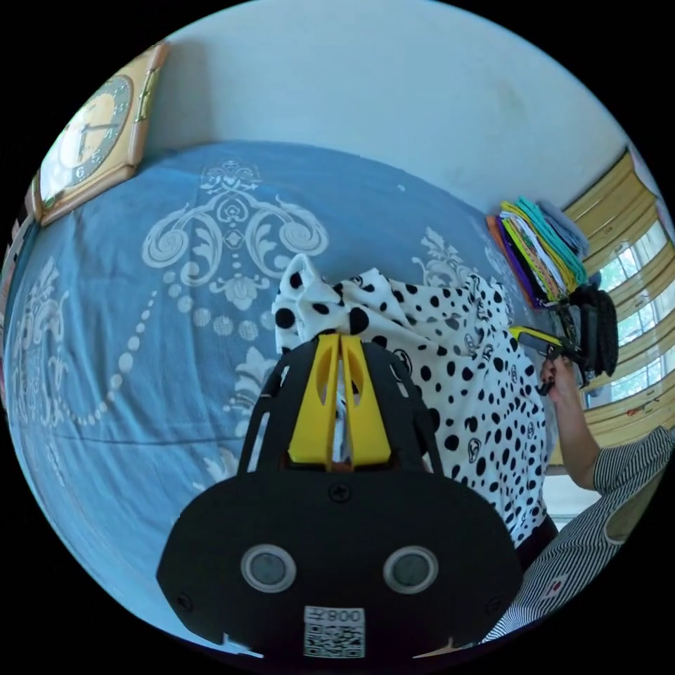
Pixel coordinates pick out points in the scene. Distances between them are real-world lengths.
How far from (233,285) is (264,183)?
30.2 centimetres

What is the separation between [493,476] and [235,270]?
2.342ft

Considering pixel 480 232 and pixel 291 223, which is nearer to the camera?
pixel 291 223

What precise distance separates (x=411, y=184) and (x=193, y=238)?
2.673 ft

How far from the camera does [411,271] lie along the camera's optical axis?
0.43m

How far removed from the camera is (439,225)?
1.890 ft

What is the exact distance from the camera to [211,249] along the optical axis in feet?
0.90

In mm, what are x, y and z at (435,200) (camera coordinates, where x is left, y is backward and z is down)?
(-422, -663, -629)

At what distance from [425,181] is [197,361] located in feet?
3.69

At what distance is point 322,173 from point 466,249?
0.57 meters

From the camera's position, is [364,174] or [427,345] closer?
[427,345]

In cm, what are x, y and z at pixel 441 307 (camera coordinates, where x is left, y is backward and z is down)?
(-23.2, -40.8, -8.3)

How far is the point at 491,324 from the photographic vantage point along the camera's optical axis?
460 millimetres

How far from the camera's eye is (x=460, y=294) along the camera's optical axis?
45.5 cm

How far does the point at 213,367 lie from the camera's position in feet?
0.76

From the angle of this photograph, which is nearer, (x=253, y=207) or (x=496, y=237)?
(x=253, y=207)

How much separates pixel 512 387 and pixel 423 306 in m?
0.38

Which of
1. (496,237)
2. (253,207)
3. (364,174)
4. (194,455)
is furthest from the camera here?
(496,237)

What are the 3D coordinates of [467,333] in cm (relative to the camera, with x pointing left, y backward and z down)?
(-31.9, -42.7, -2.6)

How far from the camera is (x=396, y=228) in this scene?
460 mm

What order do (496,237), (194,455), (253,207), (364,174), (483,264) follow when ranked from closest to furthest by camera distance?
(194,455) → (253,207) → (364,174) → (483,264) → (496,237)

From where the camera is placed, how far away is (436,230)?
55.4 centimetres

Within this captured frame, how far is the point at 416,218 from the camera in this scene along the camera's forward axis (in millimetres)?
526
